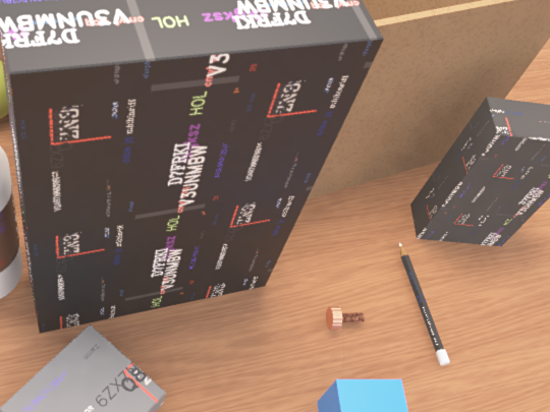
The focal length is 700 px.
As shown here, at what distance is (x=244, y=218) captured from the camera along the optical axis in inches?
19.06

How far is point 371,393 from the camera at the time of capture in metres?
0.515

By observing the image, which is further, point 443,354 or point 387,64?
point 443,354

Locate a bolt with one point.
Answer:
(340,317)

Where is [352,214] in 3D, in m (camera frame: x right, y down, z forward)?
(0.073, 0.008, 0.666)

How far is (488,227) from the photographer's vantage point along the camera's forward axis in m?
0.653

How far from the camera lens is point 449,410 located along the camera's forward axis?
1.896 feet

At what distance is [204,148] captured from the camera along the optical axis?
0.396 meters

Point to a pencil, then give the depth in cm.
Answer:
[424,308], 61.7 cm

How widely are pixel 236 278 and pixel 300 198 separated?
0.368ft

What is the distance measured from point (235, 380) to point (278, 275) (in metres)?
0.104

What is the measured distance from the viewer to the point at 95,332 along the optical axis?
0.514m

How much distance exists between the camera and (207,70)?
342 millimetres

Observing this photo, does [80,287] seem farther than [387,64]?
No

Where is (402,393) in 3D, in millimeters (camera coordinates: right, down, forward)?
(94, 138, 521)

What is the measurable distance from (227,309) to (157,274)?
91 mm

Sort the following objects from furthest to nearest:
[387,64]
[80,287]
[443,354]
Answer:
[443,354], [387,64], [80,287]

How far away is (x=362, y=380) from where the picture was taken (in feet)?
1.701

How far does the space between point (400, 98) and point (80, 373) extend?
1.088 feet
